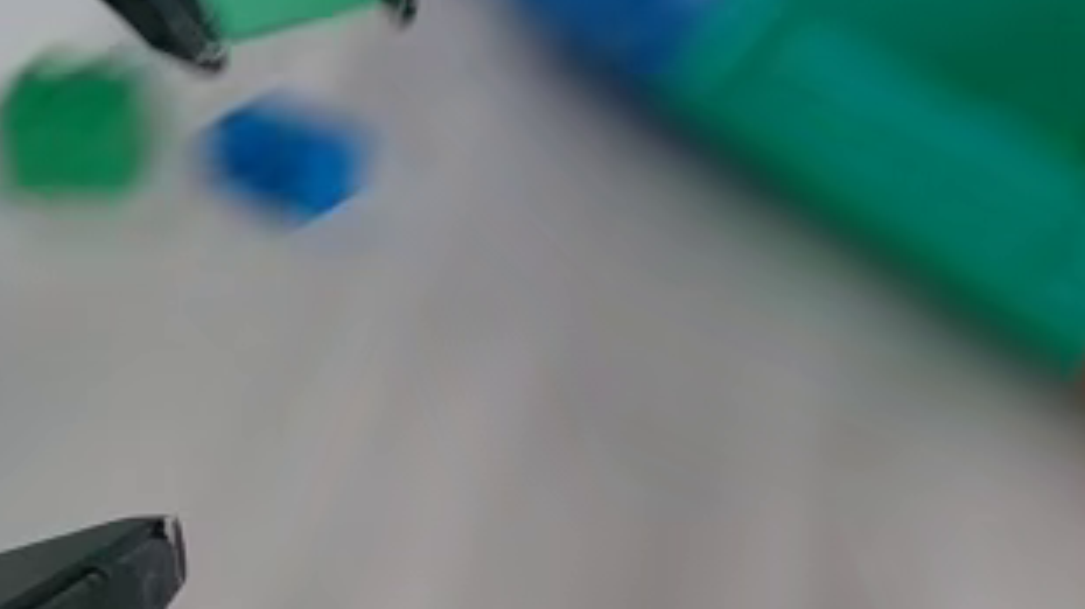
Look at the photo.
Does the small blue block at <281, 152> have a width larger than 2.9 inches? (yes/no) no
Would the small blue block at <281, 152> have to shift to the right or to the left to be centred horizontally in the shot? right
